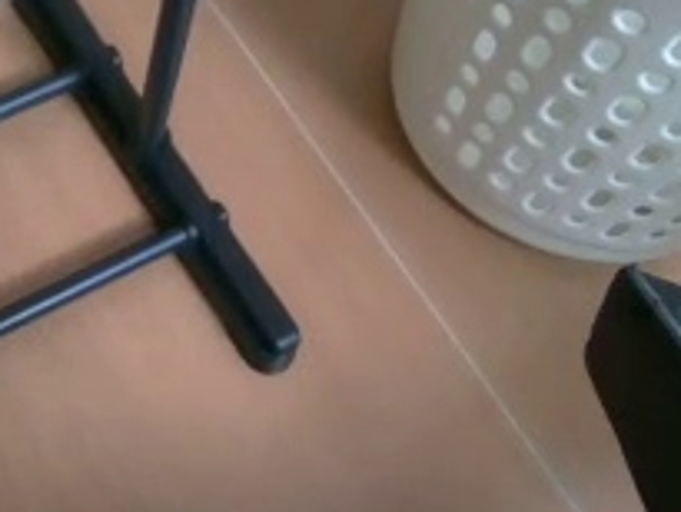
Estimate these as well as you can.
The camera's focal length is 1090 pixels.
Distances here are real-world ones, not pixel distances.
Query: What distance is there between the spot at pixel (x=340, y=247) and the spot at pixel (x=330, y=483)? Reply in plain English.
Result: Approximately 20 centimetres.
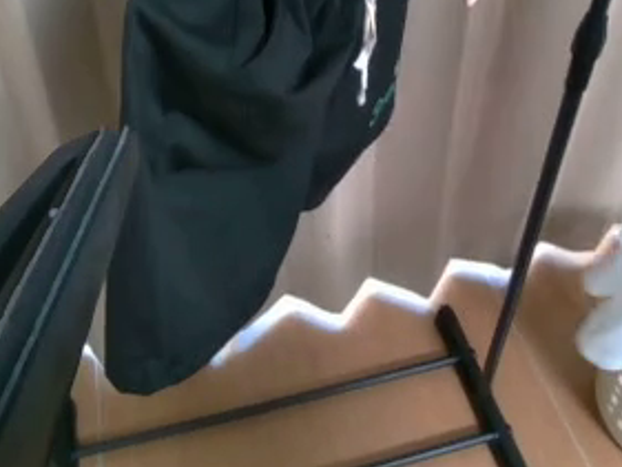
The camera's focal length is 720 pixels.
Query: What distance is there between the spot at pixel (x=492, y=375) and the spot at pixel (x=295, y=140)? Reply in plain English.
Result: Approximately 83 centimetres.
